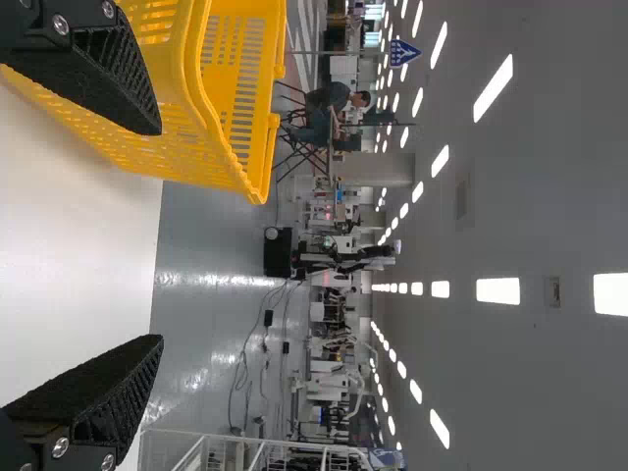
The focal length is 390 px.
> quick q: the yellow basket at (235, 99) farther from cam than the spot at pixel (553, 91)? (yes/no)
No.
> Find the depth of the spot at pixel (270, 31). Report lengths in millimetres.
The depth is 563 mm.
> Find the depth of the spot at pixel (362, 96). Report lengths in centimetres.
I'd say 502.1 cm.
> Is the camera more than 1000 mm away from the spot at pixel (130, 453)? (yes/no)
No.
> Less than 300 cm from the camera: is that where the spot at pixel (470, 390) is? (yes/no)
No.
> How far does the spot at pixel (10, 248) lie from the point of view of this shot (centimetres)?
Close to 34.8 cm.
